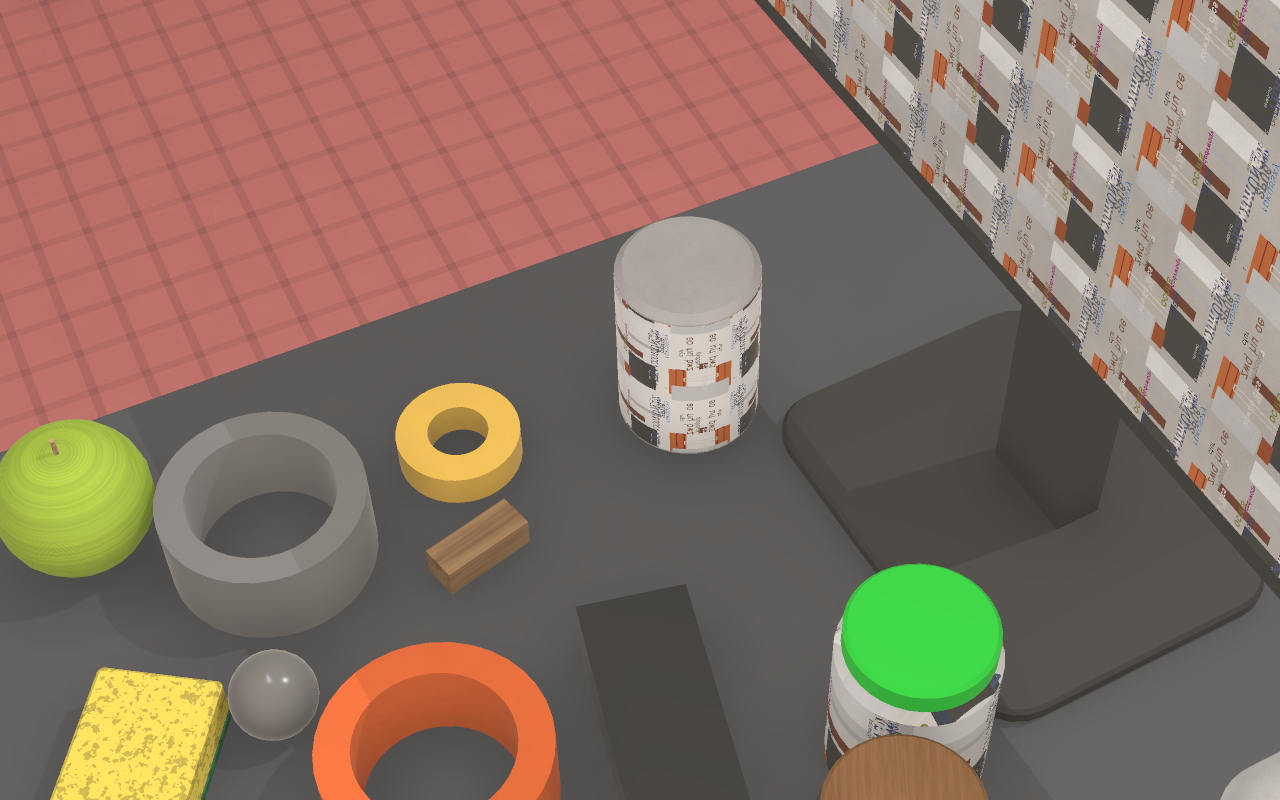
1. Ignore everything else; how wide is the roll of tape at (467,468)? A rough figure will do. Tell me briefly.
Maybe 64 mm.
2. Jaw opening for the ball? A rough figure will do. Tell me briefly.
Around 42 mm across.
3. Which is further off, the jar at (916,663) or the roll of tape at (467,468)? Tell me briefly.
The roll of tape, I'd say.
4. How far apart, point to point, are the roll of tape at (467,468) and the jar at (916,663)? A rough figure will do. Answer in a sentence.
They're about 289 mm apart.
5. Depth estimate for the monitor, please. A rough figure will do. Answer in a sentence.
That's 903 mm.
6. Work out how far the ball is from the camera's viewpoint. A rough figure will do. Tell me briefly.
Approximately 978 mm.
